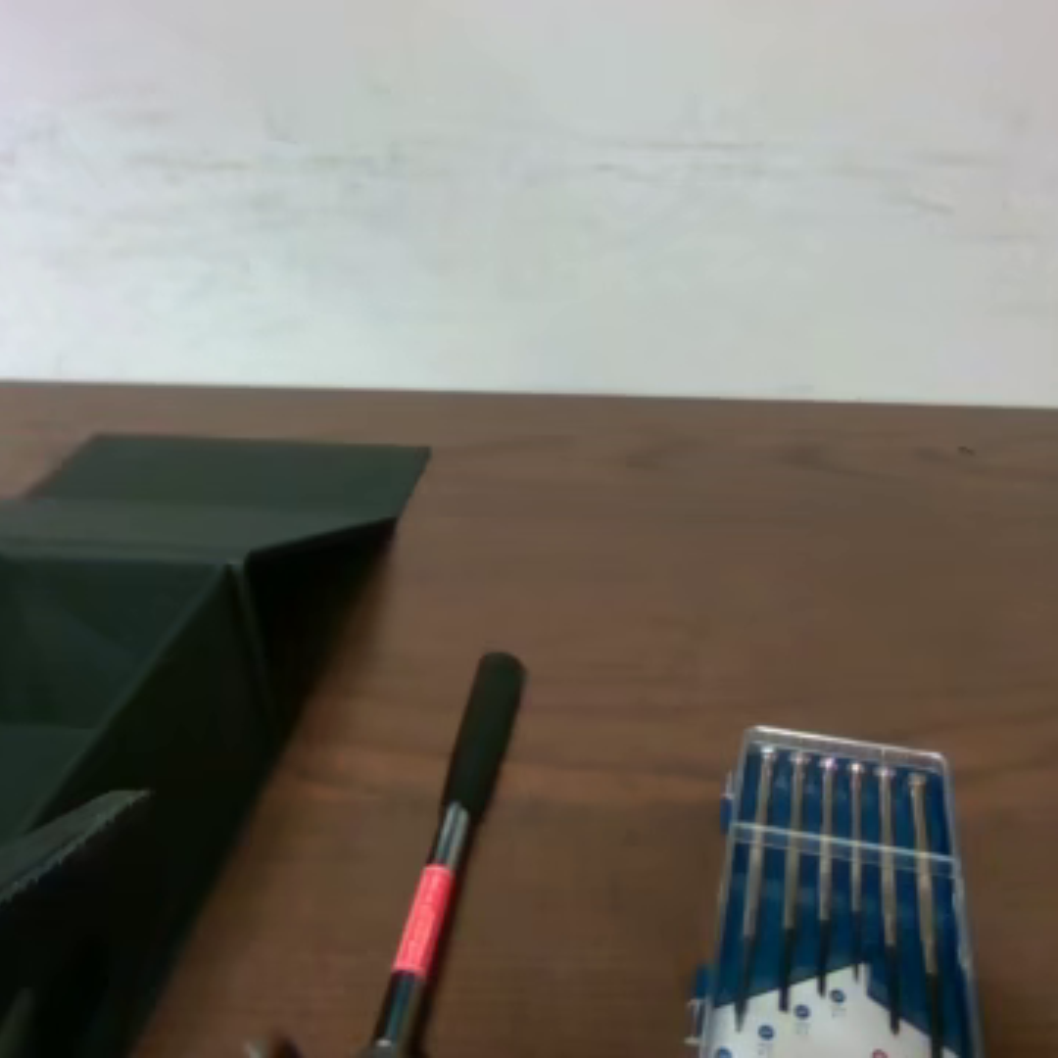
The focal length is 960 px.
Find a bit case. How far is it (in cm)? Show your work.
Position in the image: (833, 971)
Edges: (721, 891), (962, 891)
Size in the image = 962 - 721 = 241 px
True size ≈ 7.3 cm
Distance from the camera = focal length × true size / size in the image = 960 × 7.3 / 241 = 29.1 cm
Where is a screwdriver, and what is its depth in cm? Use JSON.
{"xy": [915, 780], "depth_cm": 32.7}
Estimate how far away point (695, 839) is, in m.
0.312
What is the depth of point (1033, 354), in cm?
60.6
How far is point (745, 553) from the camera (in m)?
0.466
